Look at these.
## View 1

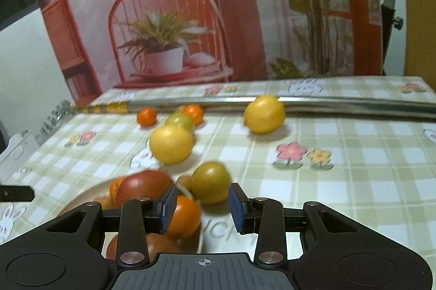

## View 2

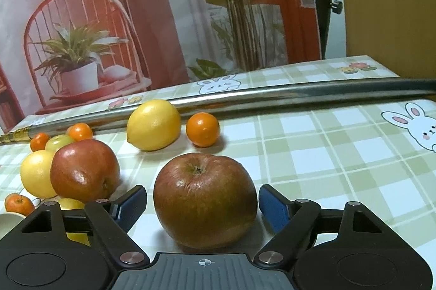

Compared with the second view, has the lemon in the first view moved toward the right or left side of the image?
right
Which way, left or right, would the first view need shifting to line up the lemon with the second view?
left
